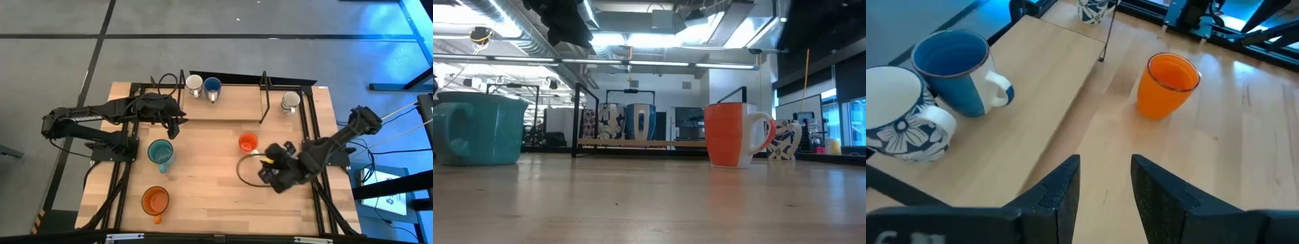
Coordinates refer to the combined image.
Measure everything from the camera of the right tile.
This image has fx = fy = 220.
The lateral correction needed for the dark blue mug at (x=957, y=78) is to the left.
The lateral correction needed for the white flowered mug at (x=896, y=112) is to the left.
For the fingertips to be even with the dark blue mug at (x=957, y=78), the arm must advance 15.5 cm.
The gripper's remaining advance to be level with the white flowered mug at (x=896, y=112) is 11.6 cm.
